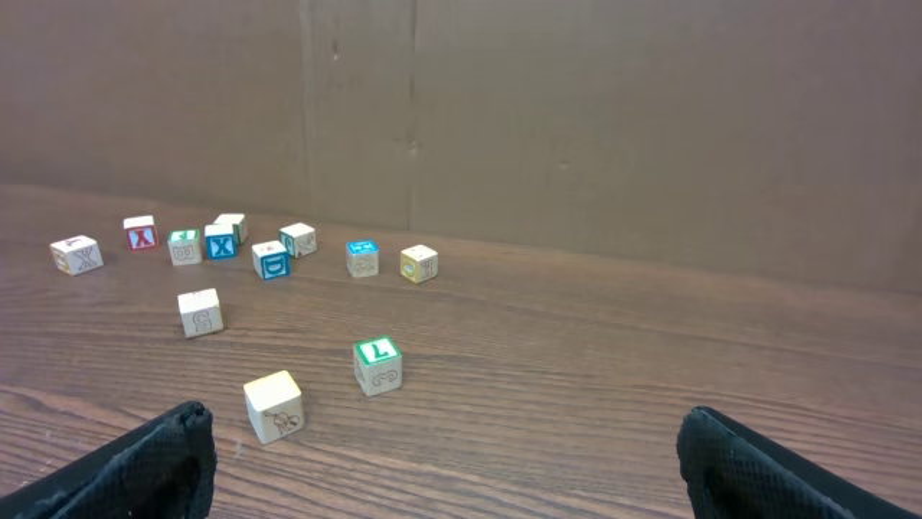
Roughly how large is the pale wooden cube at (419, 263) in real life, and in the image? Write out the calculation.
True span: about 4.2 cm
Edges: (419, 245), (419, 283)
Span in the image = 283 - 245 = 38 px
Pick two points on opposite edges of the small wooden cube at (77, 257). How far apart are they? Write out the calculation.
True span: about 3.7 cm
Edges: (71, 239), (82, 273)
Span in the image = sqrt((82 - 71)^2 + (273 - 239)^2) = 36 px
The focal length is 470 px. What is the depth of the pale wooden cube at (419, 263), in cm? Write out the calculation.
Depth = focal length * true span / span in the image = 470 * 4.2 / 38 = 51.9 cm
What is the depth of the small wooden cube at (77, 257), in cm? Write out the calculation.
Depth = focal length * true span / span in the image = 470 * 3.7 / 36 = 48.3 cm
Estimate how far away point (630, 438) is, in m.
0.335
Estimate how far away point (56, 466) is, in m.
0.287
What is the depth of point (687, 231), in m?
0.582
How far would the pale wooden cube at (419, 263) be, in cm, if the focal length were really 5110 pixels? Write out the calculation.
Depth = focal length * true span / span in the image = 5110 * 4.2 / 38 = 564.8 cm
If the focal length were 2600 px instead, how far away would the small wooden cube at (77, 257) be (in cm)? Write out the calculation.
Depth = focal length * true span / span in the image = 2600 * 3.7 / 36 = 267.2 cm
